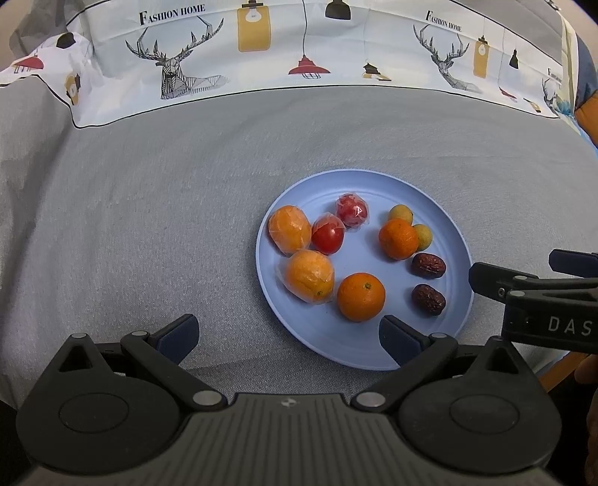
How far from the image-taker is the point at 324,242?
239 mm

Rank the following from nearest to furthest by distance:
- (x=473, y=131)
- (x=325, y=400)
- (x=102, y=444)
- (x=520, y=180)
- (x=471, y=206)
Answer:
(x=102, y=444) → (x=325, y=400) → (x=471, y=206) → (x=520, y=180) → (x=473, y=131)

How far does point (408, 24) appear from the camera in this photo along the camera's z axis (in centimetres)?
43.2

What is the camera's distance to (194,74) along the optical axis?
419 mm

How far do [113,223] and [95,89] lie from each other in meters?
0.369

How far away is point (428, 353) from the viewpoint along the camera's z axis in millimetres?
79

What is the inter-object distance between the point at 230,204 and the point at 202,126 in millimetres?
160

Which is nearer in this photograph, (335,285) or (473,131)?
(335,285)

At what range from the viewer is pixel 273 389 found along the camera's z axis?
188mm

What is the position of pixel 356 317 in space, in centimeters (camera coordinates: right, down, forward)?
(5.0, 5.2, 20.4)

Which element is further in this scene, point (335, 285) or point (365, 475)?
point (335, 285)

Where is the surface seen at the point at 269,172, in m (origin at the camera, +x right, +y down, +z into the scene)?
(-0.025, -0.088, 0.307)

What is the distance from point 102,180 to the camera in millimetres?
297

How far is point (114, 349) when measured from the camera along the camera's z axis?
8.2 centimetres

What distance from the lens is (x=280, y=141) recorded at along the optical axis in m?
0.337

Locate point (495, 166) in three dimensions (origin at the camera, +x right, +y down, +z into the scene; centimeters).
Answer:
(33.2, -13.5, 34.4)

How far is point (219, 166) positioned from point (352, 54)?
40.8cm

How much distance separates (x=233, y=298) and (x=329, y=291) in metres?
0.079

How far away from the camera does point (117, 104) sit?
0.392 metres

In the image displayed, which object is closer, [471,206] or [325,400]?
[325,400]

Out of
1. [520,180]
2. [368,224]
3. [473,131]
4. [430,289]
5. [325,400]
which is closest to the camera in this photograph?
[325,400]

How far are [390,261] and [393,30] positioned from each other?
21.65 inches

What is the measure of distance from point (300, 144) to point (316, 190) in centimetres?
9.8
